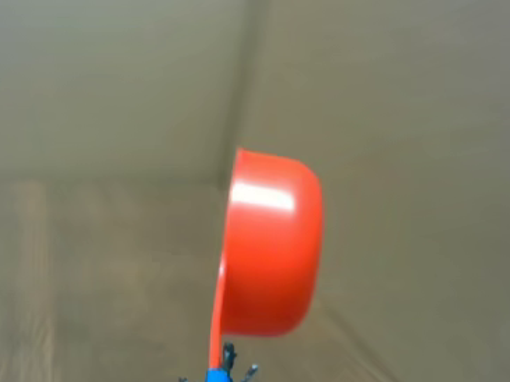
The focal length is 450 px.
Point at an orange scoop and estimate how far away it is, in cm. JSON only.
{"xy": [275, 207], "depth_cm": 13.2}
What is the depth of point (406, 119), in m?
0.511
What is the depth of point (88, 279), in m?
0.637
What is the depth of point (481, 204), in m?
0.428
